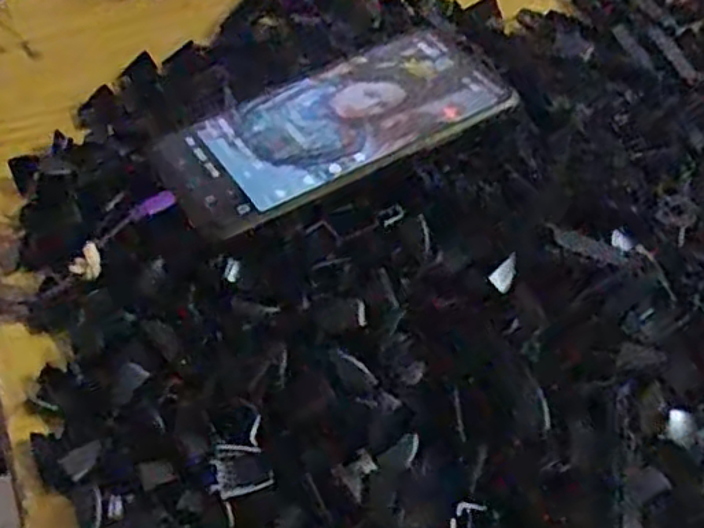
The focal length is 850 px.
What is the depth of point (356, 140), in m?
0.399
